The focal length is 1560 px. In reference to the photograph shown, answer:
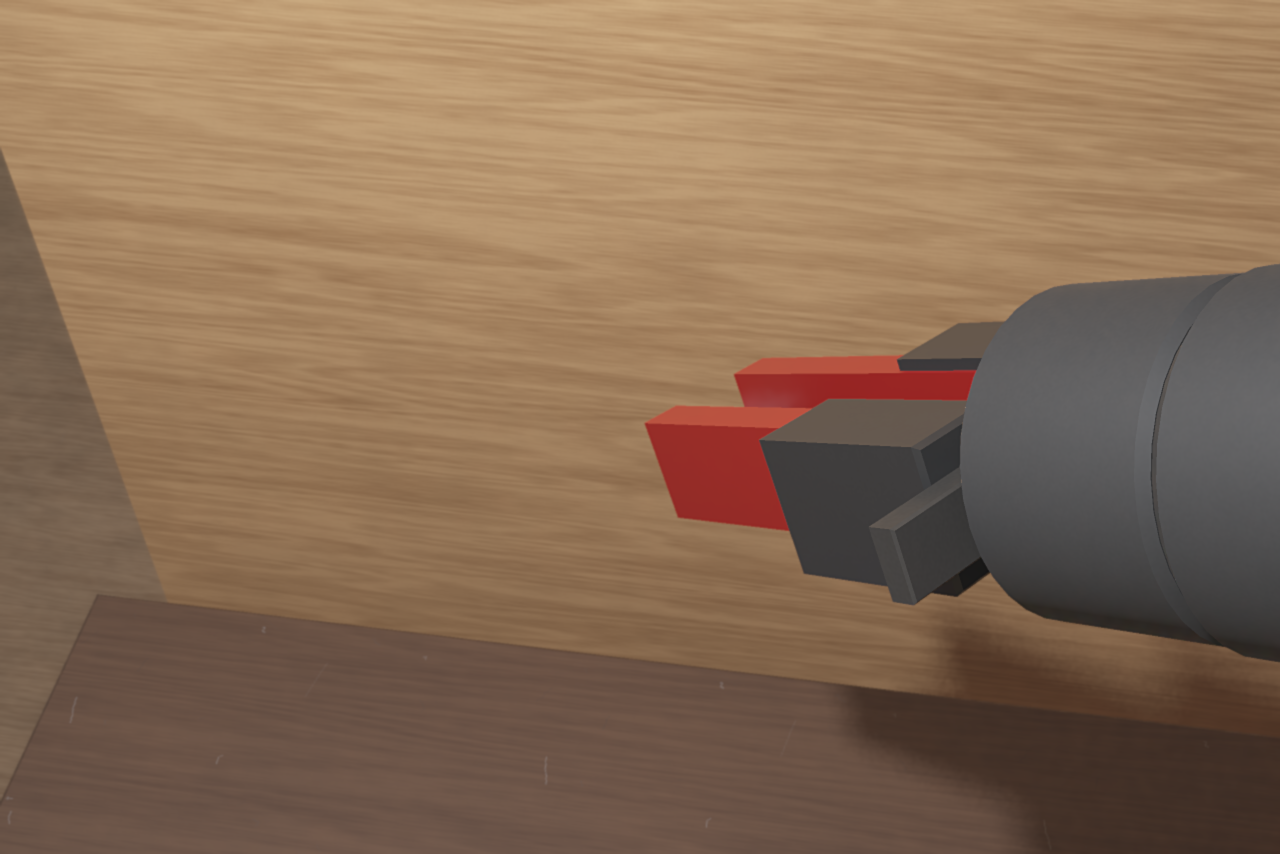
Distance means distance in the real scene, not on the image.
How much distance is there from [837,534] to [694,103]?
21.3cm

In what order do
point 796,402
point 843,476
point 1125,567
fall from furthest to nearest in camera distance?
point 796,402, point 843,476, point 1125,567

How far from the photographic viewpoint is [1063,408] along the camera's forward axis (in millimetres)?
247

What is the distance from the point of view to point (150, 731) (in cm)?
56.8

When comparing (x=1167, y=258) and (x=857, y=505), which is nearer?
(x=857, y=505)

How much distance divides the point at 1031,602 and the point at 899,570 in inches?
1.04

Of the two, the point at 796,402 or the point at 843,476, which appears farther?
the point at 796,402

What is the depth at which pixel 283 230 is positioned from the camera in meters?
0.53

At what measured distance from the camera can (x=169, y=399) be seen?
60.7 centimetres

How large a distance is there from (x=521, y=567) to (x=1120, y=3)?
13.36 inches

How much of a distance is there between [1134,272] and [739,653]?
0.857 feet

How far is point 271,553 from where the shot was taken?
0.67 m

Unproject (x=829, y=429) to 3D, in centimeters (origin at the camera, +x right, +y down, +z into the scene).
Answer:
(3.6, 0.0, 29.3)

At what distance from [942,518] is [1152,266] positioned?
0.26 metres

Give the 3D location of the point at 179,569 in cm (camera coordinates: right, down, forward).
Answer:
(-20.4, 6.3, 69.1)

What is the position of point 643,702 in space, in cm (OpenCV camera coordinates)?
(0.1, 10.2, 57.7)

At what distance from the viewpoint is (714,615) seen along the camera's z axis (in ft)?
2.17

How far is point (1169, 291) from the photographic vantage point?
0.25 m

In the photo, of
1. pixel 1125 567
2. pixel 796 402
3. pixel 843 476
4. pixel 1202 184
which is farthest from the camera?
pixel 1202 184

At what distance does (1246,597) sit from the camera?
0.737 feet

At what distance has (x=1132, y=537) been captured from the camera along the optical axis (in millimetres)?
237

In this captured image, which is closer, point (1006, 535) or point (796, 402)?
point (1006, 535)

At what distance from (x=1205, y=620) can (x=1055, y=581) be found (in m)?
0.03
